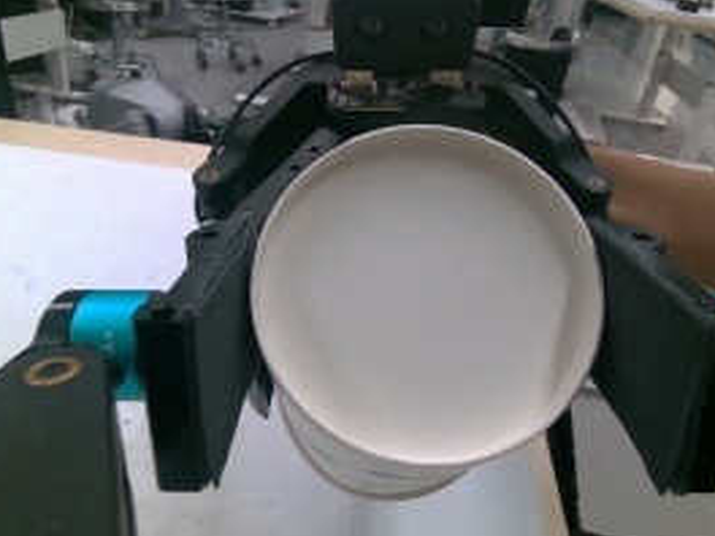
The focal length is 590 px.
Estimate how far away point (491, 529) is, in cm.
25.7
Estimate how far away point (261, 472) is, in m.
0.268
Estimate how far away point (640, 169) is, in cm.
29.5
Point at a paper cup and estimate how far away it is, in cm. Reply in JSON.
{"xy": [426, 277], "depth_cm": 8.5}
